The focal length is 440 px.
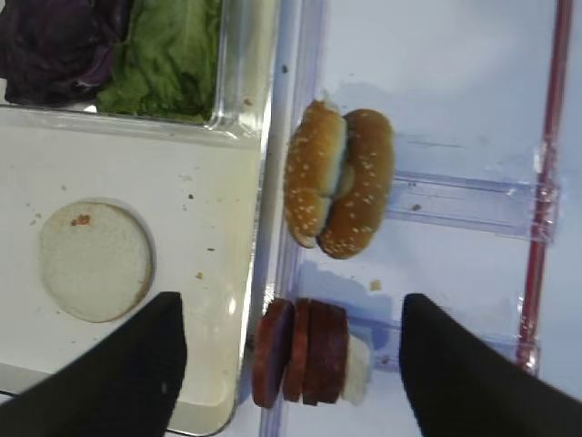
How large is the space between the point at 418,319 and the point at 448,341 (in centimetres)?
1.2

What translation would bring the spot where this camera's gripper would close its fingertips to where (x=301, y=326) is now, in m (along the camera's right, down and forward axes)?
(0.005, 0.041, 0.151)

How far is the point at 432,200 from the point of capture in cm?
31.3

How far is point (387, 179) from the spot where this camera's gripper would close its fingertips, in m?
0.134

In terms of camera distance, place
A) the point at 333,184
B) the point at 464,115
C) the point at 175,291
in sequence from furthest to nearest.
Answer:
the point at 175,291
the point at 464,115
the point at 333,184

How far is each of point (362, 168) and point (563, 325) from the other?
0.188 meters

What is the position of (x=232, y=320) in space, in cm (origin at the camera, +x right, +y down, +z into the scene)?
(-4.6, 8.7, 33.3)

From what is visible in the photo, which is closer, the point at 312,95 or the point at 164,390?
the point at 164,390

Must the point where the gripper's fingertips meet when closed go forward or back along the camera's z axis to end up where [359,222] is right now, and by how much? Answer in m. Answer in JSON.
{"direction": "forward", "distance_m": 0.119}

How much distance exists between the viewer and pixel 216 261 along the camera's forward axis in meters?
0.334

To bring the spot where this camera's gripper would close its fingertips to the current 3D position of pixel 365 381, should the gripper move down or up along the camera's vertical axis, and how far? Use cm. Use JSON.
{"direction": "down", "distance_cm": 7.5}

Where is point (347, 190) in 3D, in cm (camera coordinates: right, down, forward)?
(2.9, -0.8, 24.0)

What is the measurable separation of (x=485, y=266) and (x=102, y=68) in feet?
0.981

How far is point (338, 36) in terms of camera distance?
1.054ft

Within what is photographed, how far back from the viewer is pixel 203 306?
0.336 meters

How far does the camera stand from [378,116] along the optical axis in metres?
0.256

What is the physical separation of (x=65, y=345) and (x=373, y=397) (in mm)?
242

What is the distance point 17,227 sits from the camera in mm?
357

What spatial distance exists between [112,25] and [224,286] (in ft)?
0.659

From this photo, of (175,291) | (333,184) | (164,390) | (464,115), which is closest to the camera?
(164,390)

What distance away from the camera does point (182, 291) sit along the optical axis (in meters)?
0.338

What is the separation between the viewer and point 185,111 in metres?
0.314

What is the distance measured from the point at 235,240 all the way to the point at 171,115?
0.101 metres

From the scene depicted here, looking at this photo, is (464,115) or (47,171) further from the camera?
(47,171)

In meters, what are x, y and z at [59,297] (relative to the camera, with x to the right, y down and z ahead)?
(-0.179, 0.071, 0.343)

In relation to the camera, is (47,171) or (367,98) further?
(47,171)

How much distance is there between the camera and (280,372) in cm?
26.9
